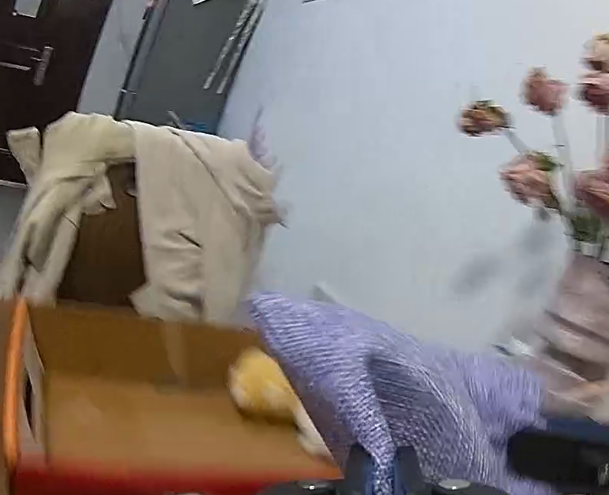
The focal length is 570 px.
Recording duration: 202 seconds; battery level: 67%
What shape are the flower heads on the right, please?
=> Rounded, with ruffled petals
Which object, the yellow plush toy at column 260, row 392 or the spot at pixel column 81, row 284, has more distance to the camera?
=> The spot at pixel column 81, row 284.
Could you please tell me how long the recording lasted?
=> The recording lasted 202 seconds.
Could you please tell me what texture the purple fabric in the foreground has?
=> The purple fabric has a ribbed, knitted-looking texture.
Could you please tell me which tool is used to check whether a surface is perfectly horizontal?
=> A spirit level
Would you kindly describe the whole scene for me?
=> This is a tilted, slightly blurry indoor view with a purple knitted item in front of an open cardboard box that has something yellow and white inside. Beige clothing is draped behind the box, and pink flowers stand on the right against a pale wall. A dark door with a handle is visible at the upper left.
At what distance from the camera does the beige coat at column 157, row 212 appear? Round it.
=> 114 centimetres.
